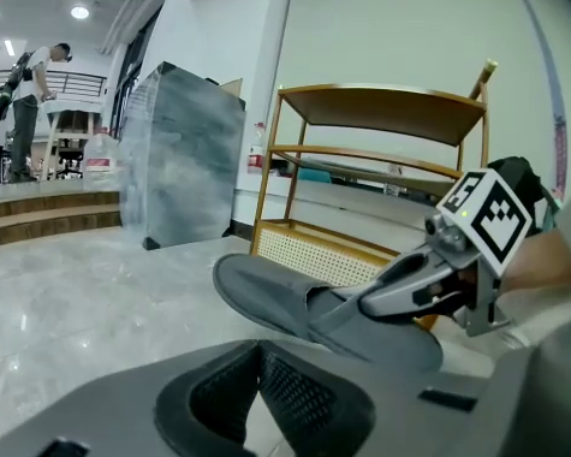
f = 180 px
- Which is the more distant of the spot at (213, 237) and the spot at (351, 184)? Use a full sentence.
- Between the spot at (351, 184) and the spot at (213, 237), the one that lies farther from the camera is the spot at (213, 237).
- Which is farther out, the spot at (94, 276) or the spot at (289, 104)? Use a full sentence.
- In this photo, of the spot at (94, 276) and the spot at (289, 104), the more distant one is the spot at (289, 104).
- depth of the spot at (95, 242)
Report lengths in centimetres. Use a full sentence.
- The distance between the camera and the spot at (95, 242) comes out to 57.8 cm.
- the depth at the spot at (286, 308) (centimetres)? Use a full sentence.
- The spot at (286, 308) sits 19.4 cm from the camera.
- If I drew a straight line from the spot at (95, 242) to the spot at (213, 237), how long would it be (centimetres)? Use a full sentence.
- The segment joining the spot at (95, 242) and the spot at (213, 237) has a length of 62.7 cm.
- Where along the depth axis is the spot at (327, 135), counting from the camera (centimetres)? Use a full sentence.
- Seen from the camera, the spot at (327, 135) lies at a depth of 95.5 cm.
